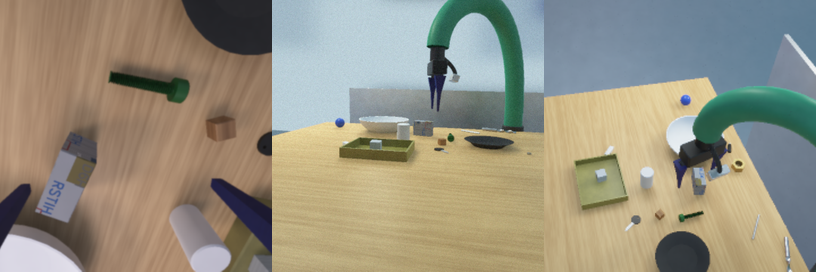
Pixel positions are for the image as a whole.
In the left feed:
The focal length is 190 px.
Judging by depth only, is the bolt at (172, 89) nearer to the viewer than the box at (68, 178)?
nope
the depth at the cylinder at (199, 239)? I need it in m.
0.196m
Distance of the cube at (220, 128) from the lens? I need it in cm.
19.9cm
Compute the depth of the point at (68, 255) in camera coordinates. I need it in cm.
18.3cm
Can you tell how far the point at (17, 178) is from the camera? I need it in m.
0.192m
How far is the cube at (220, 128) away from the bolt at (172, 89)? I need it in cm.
6.3cm
